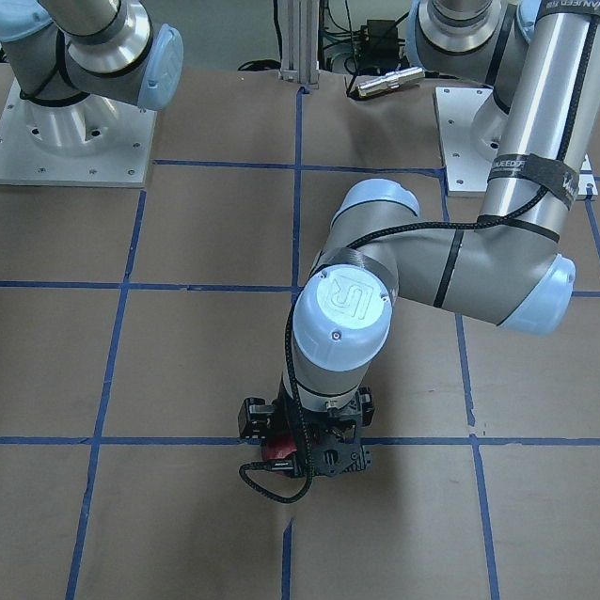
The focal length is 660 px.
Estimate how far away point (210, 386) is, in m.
0.888
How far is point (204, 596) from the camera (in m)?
0.752
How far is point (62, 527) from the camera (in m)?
0.785
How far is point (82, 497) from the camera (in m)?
0.801
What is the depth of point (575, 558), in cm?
79.6
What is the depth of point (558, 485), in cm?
83.8
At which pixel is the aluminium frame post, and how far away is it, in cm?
(299, 18), 108.5 cm
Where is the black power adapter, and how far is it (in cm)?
(379, 38), 222.3 cm
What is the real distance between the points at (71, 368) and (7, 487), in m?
0.174
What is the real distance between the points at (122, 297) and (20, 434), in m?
0.234
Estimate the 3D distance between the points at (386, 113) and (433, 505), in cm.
69.4
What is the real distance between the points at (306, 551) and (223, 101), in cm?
79.2
